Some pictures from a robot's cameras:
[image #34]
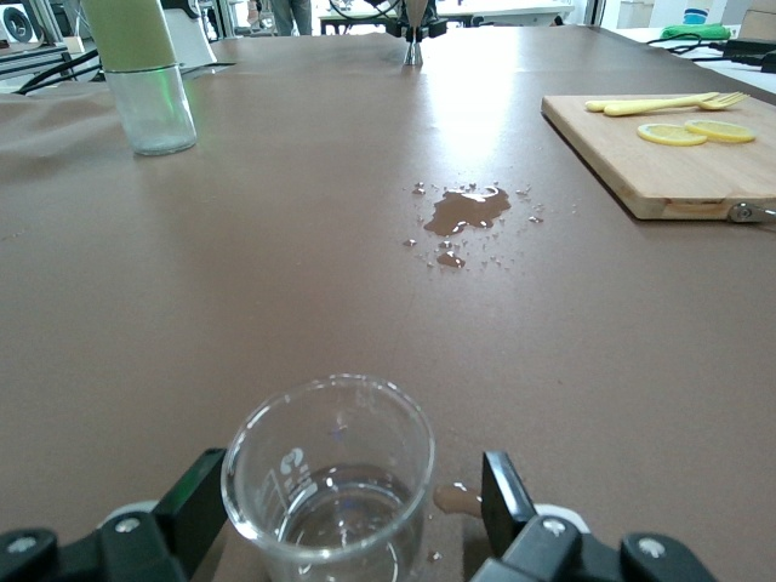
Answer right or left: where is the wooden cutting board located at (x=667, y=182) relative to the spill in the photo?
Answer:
right
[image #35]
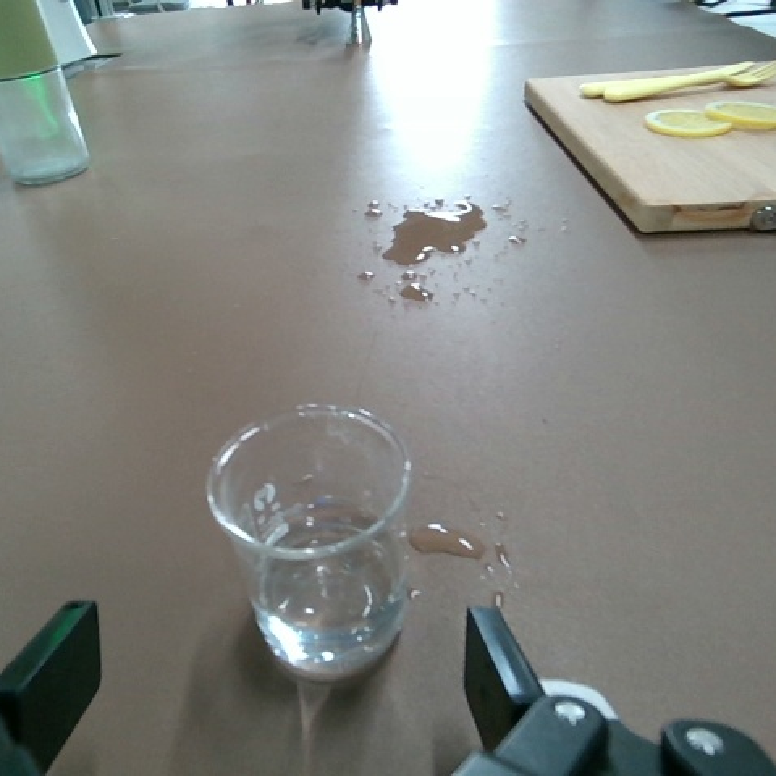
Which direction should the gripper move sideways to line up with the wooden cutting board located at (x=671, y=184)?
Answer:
right
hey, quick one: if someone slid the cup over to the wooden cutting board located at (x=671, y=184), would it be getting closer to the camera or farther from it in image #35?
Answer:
farther
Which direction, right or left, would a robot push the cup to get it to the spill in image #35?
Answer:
right
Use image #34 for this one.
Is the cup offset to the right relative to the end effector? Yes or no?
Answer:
no
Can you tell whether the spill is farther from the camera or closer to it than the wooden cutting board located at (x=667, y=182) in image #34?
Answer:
closer
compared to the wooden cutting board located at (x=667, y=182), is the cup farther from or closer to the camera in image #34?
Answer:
closer
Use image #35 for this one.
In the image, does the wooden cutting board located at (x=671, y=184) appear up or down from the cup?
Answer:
up
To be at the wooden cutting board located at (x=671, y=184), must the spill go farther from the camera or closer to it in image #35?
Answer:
farther
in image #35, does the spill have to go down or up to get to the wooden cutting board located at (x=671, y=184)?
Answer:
up
